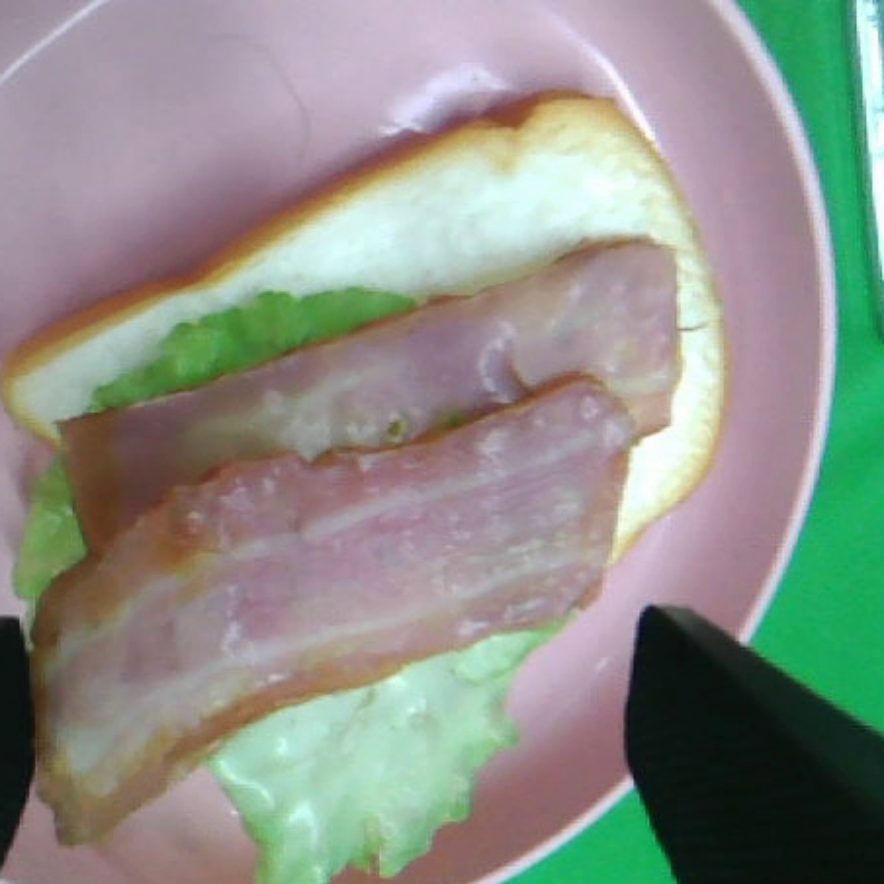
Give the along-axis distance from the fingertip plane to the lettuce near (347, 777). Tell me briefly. 42 mm from the fingertips.
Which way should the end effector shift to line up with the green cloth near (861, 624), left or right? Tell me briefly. It's right for the green cloth near (861, 624).
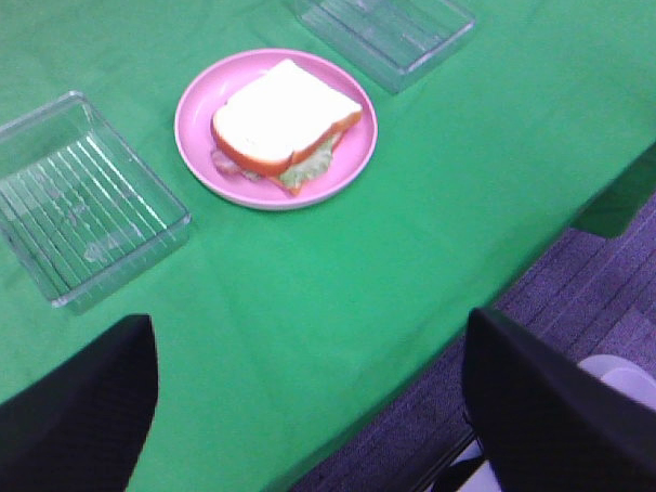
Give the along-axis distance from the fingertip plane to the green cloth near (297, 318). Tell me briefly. 314 mm from the fingertips.
